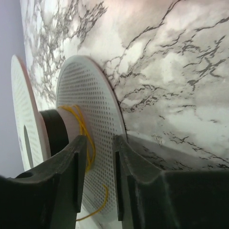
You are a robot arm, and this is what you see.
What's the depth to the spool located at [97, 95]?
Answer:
~18.2 cm
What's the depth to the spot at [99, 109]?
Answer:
~18.1 cm
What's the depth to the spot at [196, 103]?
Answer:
~9.6 cm
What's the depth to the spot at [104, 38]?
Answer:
~16.6 cm
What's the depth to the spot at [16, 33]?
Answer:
~63.8 cm
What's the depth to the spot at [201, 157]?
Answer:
~9.7 cm
